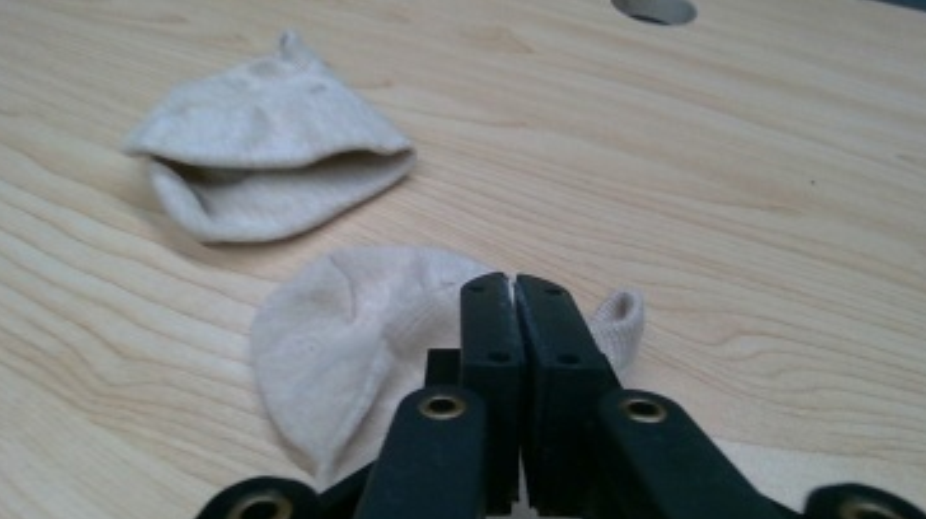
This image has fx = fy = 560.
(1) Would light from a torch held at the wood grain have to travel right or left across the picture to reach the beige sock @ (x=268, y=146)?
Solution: left
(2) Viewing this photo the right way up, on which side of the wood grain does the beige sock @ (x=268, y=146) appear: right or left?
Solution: left
